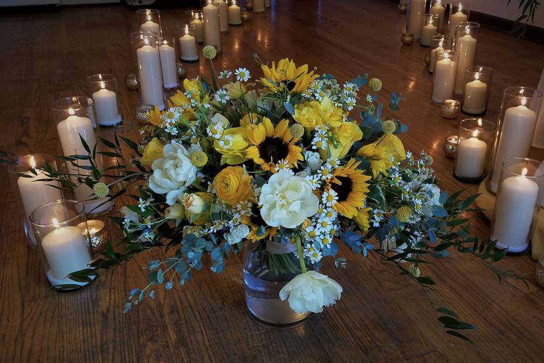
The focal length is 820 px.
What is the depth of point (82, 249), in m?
1.08
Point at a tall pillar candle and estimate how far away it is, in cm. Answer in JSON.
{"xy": [150, 75], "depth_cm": 168.9}
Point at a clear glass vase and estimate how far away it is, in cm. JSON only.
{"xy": [271, 283], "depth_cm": 98.7}
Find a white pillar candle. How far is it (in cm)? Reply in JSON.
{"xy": [513, 137], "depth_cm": 131.2}
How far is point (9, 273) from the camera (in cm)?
113.7
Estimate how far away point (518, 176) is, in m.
1.11
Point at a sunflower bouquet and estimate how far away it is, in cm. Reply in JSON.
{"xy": [284, 186], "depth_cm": 85.7}
